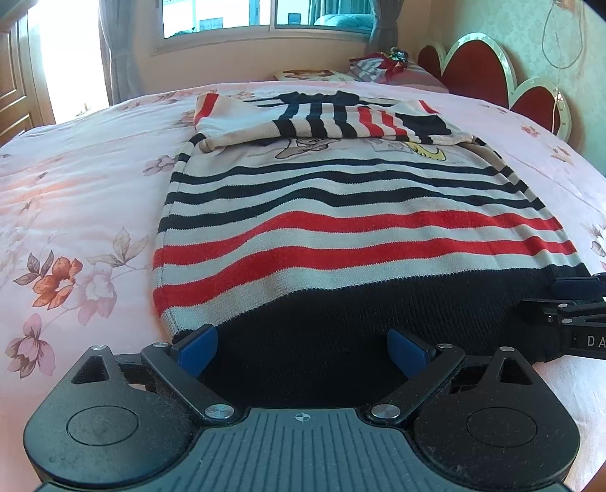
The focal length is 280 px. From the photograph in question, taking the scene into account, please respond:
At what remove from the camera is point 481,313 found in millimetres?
161

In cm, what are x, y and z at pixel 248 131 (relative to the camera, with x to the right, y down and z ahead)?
(-6.3, -15.1, 29.5)

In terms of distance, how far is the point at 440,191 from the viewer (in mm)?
264

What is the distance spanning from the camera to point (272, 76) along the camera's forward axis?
168.3 centimetres

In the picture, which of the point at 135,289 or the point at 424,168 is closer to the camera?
the point at 135,289

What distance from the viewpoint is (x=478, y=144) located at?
0.350m

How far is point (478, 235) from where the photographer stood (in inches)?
8.55

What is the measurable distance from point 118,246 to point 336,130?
0.906 ft

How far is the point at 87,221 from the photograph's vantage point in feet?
0.728

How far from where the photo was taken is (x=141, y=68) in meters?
1.413

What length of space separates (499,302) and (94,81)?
374.7cm

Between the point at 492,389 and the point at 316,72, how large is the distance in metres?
1.988

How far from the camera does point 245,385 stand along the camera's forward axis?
0.426 ft

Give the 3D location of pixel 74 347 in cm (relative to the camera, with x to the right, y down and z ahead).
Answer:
(-14.9, 5.5, 13.3)

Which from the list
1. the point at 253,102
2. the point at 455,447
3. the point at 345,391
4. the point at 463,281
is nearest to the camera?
the point at 455,447

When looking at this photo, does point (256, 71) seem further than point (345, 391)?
Yes

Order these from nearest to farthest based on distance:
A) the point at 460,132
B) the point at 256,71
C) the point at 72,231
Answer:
the point at 72,231
the point at 460,132
the point at 256,71

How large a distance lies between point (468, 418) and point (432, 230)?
0.186 meters

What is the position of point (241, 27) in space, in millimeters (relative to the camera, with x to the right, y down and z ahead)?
(-434, -1638, 1421)

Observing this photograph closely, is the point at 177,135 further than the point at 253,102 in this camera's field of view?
No

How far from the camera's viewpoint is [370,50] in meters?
1.620

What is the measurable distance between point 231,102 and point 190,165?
19.7 centimetres

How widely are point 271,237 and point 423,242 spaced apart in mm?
115
